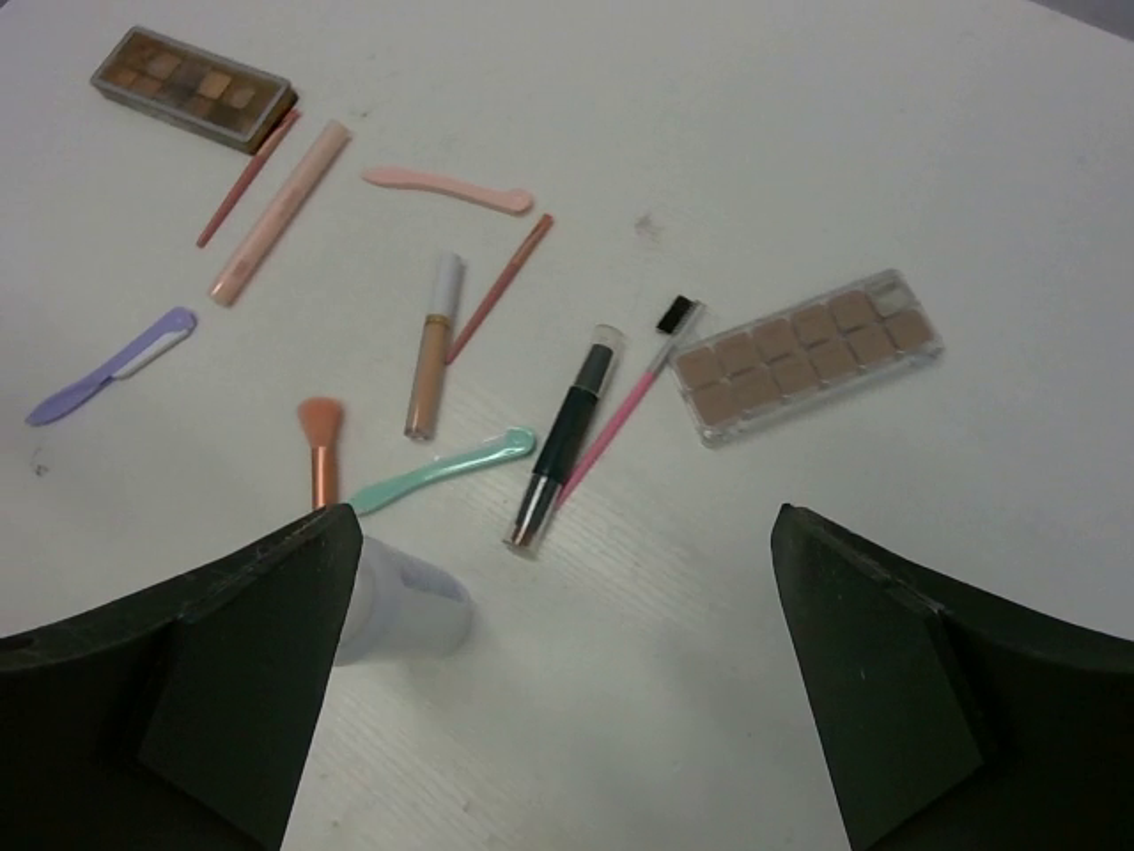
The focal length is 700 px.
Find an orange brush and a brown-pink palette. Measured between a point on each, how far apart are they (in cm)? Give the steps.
Orange brush: pixel (321, 415), depth: about 36.4 cm
Brown-pink palette: pixel (750, 376), depth: about 34.6 cm
Difference in the image plane: about 21.9 cm
Depth difference = 36.4 - 34.6 = 1.8 cm
Straight-line distance = sqrt(difference in the image plane^2 + depth difference^2) = sqrt(21.9^2 + 1.8^2) = 22.0 cm
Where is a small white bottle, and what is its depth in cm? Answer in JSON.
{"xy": [411, 610], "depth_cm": 24.7}
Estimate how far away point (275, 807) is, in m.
0.109
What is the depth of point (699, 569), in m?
0.329
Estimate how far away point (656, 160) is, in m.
0.401
